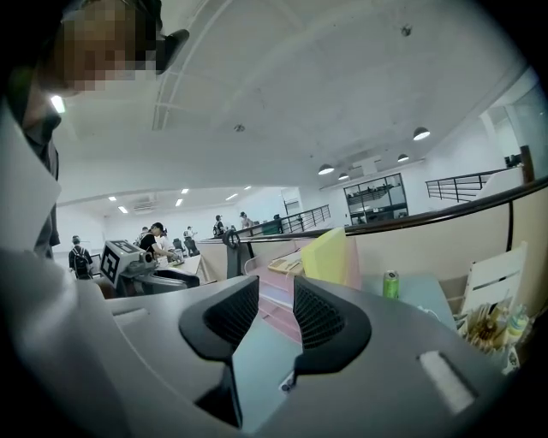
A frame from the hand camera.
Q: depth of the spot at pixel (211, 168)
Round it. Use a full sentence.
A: The range from the camera to the spot at pixel (211, 168) is 2.8 metres.
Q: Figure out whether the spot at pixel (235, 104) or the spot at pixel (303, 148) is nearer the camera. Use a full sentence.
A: Looking at the spot at pixel (303, 148) and the spot at pixel (235, 104), what sits nearer the lens is the spot at pixel (235, 104).
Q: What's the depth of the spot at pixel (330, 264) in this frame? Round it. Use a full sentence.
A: The z-distance from the camera to the spot at pixel (330, 264) is 0.4 metres.
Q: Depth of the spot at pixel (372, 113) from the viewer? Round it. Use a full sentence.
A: The range from the camera to the spot at pixel (372, 113) is 2.7 metres.
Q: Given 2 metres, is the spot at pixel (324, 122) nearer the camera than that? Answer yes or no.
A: No
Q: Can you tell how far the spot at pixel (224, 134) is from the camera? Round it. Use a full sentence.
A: The distance from the camera to the spot at pixel (224, 134) is 2.9 metres.
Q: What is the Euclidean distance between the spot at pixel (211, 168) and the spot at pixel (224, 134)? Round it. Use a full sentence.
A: In the real scene, the spot at pixel (211, 168) and the spot at pixel (224, 134) are separated by 1.0 metres, point to point.
